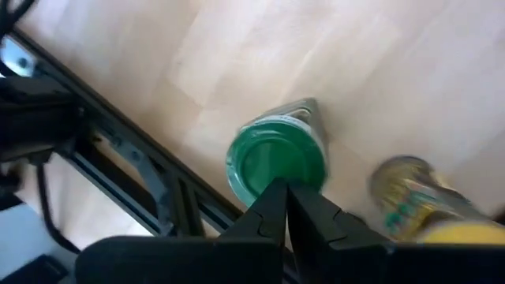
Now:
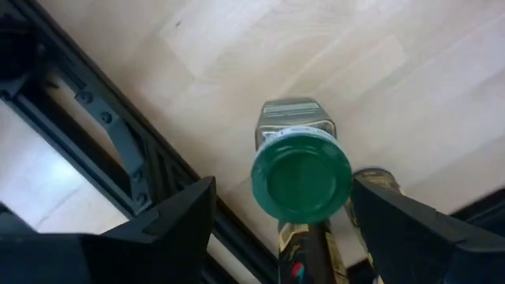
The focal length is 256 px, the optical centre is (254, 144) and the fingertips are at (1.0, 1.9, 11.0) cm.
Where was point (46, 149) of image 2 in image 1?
[100, 194]
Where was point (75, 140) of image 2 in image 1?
[116, 182]
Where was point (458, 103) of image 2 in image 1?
[481, 61]
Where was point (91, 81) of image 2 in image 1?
[118, 127]
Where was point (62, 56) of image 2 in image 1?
[97, 114]
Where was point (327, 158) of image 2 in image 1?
[293, 142]
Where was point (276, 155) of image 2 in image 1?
[244, 147]
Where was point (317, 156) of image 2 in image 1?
[283, 141]
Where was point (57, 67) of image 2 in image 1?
[94, 123]
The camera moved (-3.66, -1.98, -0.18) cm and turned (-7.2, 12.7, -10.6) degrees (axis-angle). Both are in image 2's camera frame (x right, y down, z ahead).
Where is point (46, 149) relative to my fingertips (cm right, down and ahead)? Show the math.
In image 1: (100, 194)
Lens distortion: small
Without the rotation = (100, 194) rotated by (7.2, -12.7, 10.6) degrees = (7, 128)
Disparity in x = 7 - 46 = -39 px
Pixels from centre = 7 - 254 = -247 px
Depth = (focal length * move right - pixels from centre * move ahead) / disparity = (256 * (-3.66) - (-247) * (-0.18)) / (-39) = (-936.96 - 44.46) / (-39) = -981.42 / (-39) = 25.2 cm
Right of the camera ≈ -20.7 cm
Down from the camera ≈ 0.5 cm
Offset = (right, down, depth) - fingertips = (-20.7, 0.5, 25.2) - (1.0, 1.9, 11.0) = (-21.7, -1.4, 14.2) cm
If I closed now, would that point be between the fingertips? no
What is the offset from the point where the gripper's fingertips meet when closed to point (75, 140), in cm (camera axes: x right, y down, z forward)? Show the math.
In image 1: (116, 182)
Lens distortion: small
Without the rotation = (116, 182) rotated by (7.2, -12.7, 10.6) degrees = (30, 117)
Disparity in x = 30 - 75 = -45 px
Pixels from centre = 30 - 254 = -224 px
Depth = (focal length * move right - pixels from centre * move ahead) / disparity = (256 * (-3.66) - (-224) * (-0.18)) / (-45) = (-936.96 - 40.32) / (-45) = -977.28 / (-45) = 21.7 cm
Right of the camera ≈ -15.4 cm
Down from the camera ≈ -0.3 cm
Offset = (right, down, depth) - fingertips = (-15.4, -0.3, 21.7) - (1.0, 1.9, 11.0) = (-16.4, -2.2, 10.7) cm
If I closed now, would that point be between the fingertips? no
